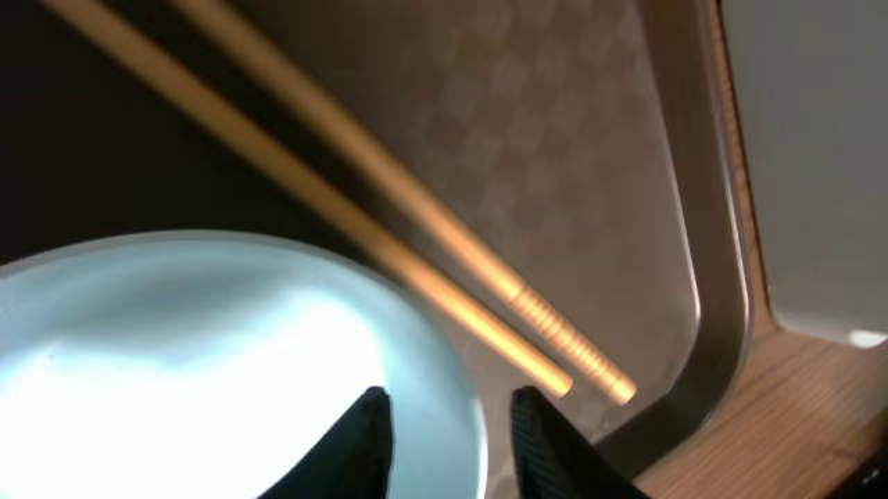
- Is the chopsticks at [416, 275] left or right of the gripper, and by how much in cm?
= 0.9 left
- how far do I still have to push forward to be even with the chopsticks at [416, 275]
Use cm. Number only.
= 5.3
